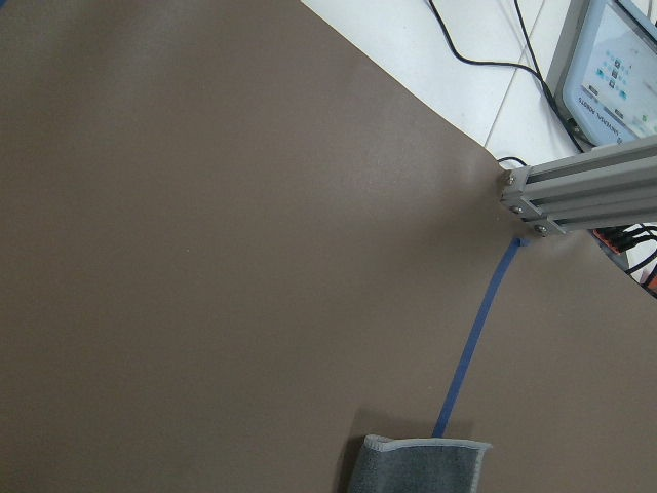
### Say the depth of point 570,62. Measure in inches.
Around 23.6 inches.

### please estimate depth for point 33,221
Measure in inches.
Around 10.5 inches.

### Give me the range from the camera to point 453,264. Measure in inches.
Around 15.5 inches.

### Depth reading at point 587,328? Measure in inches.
Around 18.1 inches.

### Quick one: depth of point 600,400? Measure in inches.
Around 18.1 inches.

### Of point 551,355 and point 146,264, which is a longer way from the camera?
Point 551,355.

